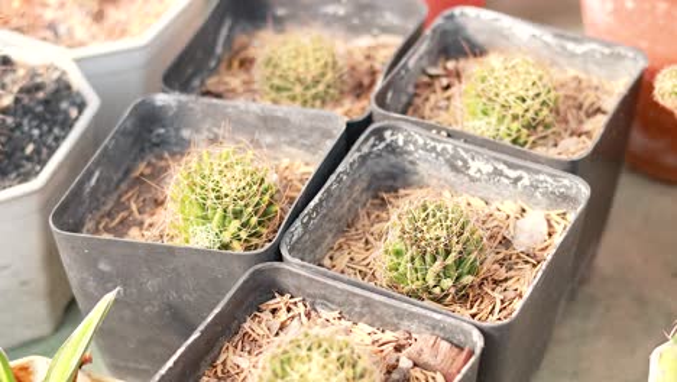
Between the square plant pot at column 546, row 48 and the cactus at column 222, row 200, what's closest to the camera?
the cactus
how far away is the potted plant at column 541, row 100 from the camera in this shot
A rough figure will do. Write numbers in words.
fifty-three centimetres
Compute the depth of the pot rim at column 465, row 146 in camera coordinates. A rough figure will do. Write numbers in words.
fifty-one centimetres
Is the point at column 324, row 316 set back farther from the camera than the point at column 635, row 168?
no
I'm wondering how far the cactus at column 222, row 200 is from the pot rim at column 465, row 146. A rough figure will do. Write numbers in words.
nine centimetres
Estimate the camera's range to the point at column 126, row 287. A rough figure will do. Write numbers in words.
forty-nine centimetres
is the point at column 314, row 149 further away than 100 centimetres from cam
no
